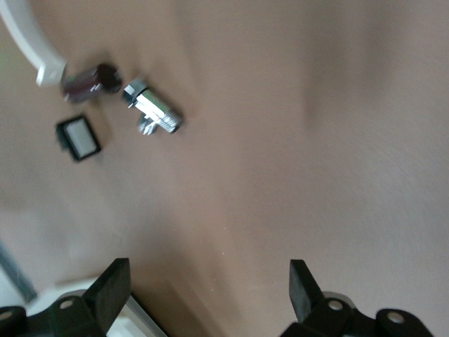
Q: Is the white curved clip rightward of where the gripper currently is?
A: Nope
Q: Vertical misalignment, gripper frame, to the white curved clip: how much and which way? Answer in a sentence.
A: In the tool frame, the up-or-down offset from the tool line to the white curved clip is 8.2 inches up.
